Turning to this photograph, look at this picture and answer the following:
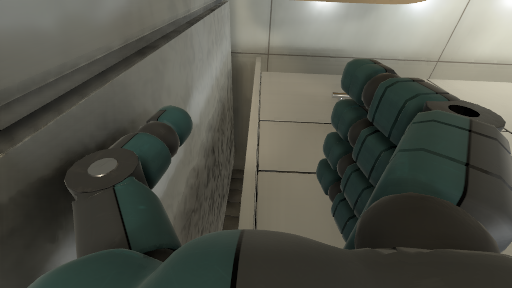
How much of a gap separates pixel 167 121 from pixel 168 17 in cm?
16.2

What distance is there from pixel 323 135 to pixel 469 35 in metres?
0.749

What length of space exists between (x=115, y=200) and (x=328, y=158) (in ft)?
0.467

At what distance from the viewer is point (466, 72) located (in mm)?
801

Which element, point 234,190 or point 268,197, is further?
point 234,190

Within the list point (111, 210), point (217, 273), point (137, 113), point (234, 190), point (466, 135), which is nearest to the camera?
point (217, 273)

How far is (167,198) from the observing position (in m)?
0.261

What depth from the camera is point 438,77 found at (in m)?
0.815

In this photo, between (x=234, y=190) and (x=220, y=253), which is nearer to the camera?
(x=220, y=253)

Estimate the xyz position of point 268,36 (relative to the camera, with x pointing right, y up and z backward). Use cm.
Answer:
(4.3, 36.6, -75.0)

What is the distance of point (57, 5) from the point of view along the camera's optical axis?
112 millimetres

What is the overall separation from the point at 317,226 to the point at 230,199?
2.480ft

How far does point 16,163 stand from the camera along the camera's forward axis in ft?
0.311

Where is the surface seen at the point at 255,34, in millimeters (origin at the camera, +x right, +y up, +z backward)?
(-2, 372, -747)

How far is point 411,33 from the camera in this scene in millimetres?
730

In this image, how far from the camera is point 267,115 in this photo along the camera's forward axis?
0.459 metres

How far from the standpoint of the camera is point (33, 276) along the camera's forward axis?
0.104 meters

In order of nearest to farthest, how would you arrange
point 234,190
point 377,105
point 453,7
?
point 377,105, point 453,7, point 234,190

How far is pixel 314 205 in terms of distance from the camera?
0.281 meters

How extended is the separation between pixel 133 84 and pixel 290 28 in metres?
0.681

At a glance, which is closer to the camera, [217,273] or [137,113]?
[217,273]

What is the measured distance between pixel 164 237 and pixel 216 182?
509 mm

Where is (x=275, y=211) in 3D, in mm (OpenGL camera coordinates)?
(24, -83, -272)
